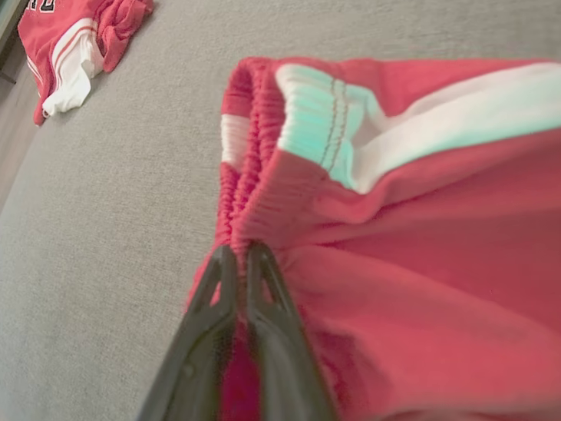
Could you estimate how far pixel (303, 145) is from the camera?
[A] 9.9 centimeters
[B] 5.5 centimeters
[A]
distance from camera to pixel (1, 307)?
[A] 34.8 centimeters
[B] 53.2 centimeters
[A]
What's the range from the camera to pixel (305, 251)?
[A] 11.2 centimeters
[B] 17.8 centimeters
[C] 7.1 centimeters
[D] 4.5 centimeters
[A]
